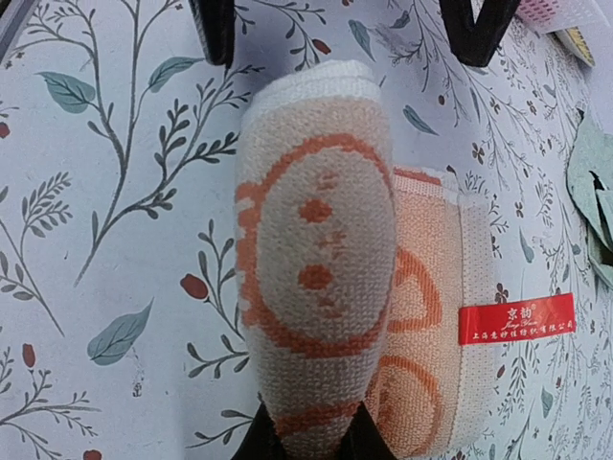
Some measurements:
Is the red tag located at (546, 316) farther from the left or right edge of the photo? Left
Which vertical edge of the picture, right or left, is furthest from the red tag located at (546, 316)? Left
